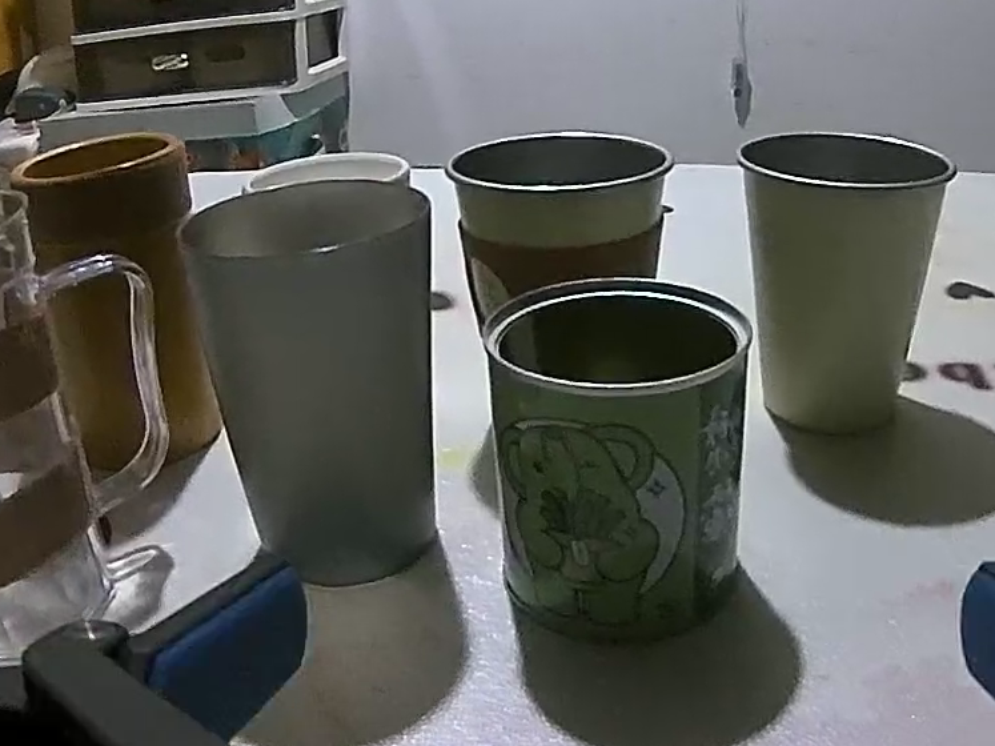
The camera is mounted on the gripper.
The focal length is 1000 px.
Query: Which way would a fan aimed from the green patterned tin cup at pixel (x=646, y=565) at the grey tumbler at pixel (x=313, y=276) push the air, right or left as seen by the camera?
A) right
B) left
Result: B) left
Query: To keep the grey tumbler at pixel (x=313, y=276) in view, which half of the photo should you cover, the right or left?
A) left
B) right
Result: B) right
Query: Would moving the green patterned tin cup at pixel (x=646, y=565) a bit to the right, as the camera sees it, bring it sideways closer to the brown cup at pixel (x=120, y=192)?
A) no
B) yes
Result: A) no
